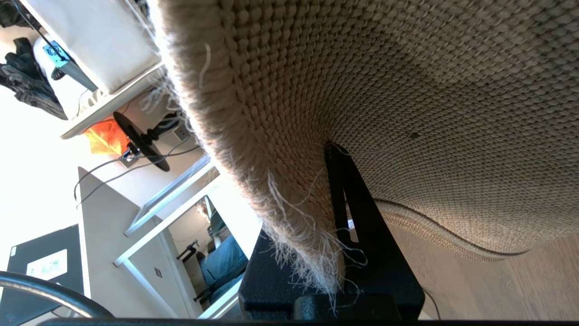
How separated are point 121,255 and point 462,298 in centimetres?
106.2

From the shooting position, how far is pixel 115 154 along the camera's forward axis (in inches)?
67.70

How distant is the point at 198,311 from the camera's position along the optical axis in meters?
1.231

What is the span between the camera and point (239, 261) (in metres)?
1.374

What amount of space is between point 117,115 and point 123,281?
3.353 feet

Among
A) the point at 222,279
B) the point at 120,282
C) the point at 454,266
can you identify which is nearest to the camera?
the point at 454,266

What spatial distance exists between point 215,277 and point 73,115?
0.976m

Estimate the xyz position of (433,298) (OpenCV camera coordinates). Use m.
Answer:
(0.468, 0.419, 0.960)

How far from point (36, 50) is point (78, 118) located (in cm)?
52.5

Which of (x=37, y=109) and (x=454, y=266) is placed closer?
(x=454, y=266)

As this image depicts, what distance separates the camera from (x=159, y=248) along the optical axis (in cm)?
129.5

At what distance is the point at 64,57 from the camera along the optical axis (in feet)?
3.455

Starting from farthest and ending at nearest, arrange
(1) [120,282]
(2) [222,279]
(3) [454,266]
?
1. (2) [222,279]
2. (1) [120,282]
3. (3) [454,266]

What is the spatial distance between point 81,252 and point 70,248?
2.27 inches

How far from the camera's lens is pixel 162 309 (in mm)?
1024

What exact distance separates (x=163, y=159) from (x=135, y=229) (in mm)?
666

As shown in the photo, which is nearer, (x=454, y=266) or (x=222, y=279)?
(x=454, y=266)

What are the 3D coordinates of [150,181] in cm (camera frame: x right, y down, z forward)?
(-88.5, 7.8, 188.2)

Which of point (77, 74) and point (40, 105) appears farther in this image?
point (40, 105)

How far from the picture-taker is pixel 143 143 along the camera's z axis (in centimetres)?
166.8

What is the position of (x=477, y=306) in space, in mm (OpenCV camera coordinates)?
(454, 331, 713)

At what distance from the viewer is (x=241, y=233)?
129.4 centimetres

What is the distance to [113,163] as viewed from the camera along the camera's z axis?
1771 mm
